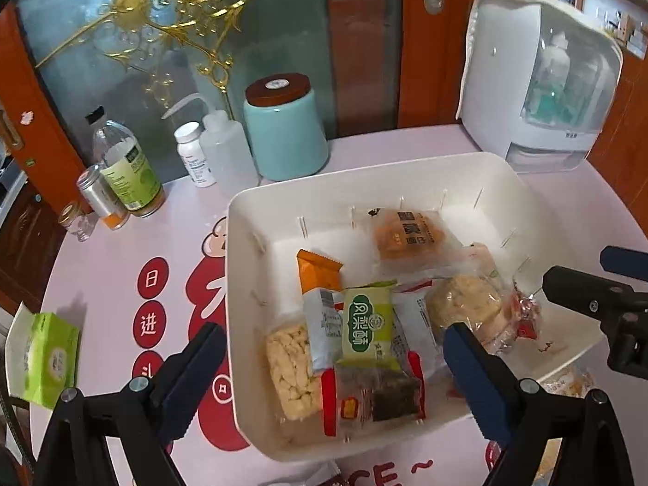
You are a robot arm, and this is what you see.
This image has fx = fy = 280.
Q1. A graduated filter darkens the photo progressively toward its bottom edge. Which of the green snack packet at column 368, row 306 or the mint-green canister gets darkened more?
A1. the green snack packet

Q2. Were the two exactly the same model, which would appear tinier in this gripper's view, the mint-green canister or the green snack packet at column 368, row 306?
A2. the mint-green canister

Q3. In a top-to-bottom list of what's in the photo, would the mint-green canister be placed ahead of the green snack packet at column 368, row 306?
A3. yes

